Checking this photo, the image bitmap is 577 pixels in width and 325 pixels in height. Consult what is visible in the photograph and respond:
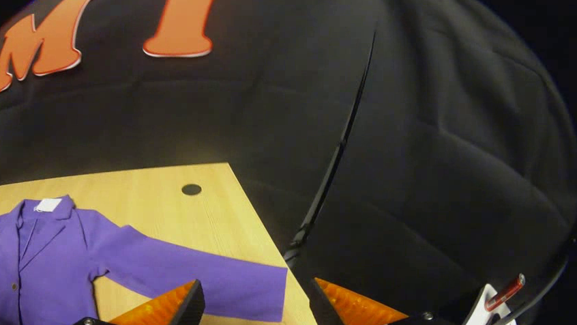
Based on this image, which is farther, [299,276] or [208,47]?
[299,276]

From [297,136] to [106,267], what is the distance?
0.667 m

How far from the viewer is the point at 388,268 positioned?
618mm

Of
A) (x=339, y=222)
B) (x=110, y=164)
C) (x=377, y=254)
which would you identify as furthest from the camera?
(x=339, y=222)

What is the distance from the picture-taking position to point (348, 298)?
10.1 centimetres

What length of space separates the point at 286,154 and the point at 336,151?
7.47 inches

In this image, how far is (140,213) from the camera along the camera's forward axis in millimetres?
407

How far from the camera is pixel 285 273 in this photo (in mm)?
348

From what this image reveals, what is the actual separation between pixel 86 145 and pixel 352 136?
836mm

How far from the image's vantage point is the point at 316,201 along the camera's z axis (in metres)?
0.883

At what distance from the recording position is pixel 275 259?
0.391 meters

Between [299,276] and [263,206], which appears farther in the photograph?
[299,276]

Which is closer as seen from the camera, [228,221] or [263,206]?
[228,221]

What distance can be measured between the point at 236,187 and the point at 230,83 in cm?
32.9

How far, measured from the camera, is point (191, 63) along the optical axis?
17.28 inches

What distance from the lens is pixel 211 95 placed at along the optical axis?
0.527 metres

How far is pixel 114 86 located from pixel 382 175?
2.627 ft

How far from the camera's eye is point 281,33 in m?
0.477

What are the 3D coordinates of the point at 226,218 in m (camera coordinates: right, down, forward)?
(-0.142, 0.146, 0.472)

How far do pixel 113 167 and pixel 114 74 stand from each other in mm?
334

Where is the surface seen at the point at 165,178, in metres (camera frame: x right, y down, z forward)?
(-0.357, 0.045, 0.565)

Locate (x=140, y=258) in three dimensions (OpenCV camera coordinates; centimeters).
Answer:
(-26.6, 19.3, 29.4)

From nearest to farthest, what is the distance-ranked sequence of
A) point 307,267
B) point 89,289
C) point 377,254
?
1. point 89,289
2. point 377,254
3. point 307,267
